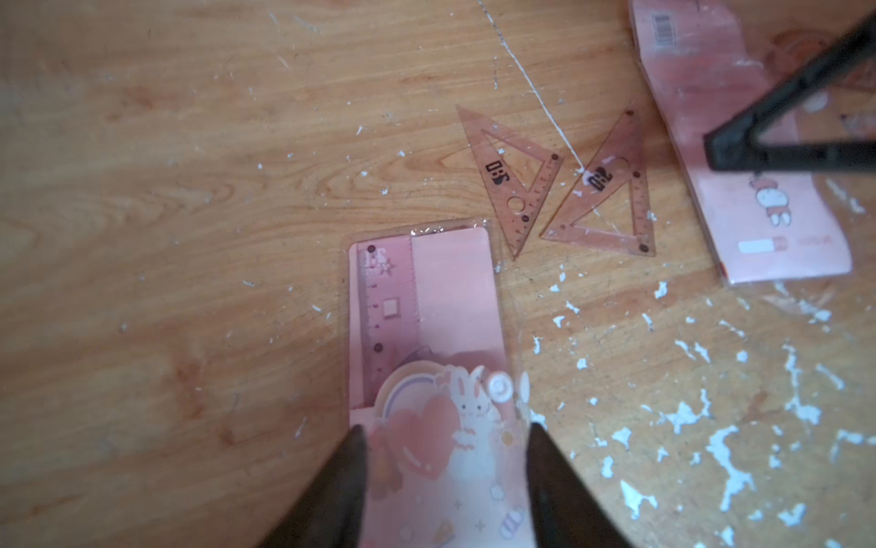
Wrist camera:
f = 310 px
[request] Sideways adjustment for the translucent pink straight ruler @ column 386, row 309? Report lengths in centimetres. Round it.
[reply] left: 3 centimetres
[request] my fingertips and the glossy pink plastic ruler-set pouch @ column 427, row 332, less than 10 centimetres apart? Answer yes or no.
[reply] yes
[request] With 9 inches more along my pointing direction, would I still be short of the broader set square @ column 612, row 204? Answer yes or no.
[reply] no
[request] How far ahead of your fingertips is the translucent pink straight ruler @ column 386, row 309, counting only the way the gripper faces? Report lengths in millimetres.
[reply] about 73 millimetres
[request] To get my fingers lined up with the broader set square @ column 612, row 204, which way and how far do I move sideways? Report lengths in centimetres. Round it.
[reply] right: 10 centimetres
